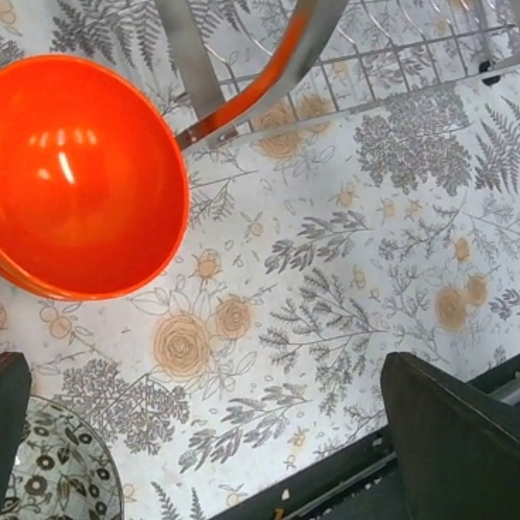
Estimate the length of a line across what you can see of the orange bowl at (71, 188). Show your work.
Actual span ≈ 11.1 cm
Opposite edges: (69, 57), (69, 298)
Apparent span = 298 - 57 = 241 px
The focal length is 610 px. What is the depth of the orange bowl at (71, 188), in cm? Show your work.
Distance = focal length · actual span / apparent span = 610 · 11.1 / 241 = 28.1 cm
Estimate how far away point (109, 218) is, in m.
0.303
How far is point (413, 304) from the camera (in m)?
0.493
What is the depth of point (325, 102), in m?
0.465
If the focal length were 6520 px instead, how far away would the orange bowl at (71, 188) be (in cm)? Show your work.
Distance = focal length · actual span / apparent span = 6520 · 11.1 / 241 = 300.3 cm
